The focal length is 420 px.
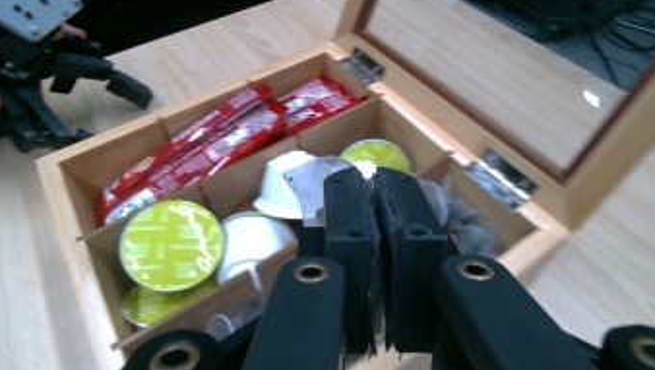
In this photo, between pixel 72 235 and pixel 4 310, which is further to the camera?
pixel 4 310

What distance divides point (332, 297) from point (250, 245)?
182mm

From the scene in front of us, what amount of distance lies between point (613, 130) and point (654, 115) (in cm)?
1.7

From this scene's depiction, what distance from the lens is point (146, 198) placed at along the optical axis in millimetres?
271

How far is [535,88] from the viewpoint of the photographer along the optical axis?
248mm

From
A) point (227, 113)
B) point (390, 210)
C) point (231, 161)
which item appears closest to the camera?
point (390, 210)

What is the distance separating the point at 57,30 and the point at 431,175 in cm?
29.2

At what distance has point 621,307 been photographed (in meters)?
0.27

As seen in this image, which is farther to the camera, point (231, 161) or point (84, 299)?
point (231, 161)

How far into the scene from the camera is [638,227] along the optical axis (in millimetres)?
307

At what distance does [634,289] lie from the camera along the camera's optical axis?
278mm

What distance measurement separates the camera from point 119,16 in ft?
4.02

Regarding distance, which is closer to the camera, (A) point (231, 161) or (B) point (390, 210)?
(B) point (390, 210)

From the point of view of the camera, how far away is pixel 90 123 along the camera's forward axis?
399mm

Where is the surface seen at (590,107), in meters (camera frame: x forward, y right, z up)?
(0.222, 0.141, 0.042)

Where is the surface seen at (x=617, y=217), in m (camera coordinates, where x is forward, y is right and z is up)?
(0.313, 0.217, -0.025)

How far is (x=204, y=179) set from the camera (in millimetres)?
254

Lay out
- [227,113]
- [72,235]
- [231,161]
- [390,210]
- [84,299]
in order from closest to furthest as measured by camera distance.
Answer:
[390,210] → [84,299] → [72,235] → [231,161] → [227,113]

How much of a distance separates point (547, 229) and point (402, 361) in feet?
0.35

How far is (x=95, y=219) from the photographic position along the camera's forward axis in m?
0.28

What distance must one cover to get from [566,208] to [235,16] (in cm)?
43.3

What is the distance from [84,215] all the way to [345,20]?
0.758 ft

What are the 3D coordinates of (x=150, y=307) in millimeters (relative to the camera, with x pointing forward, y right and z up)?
(230, -96, -66)
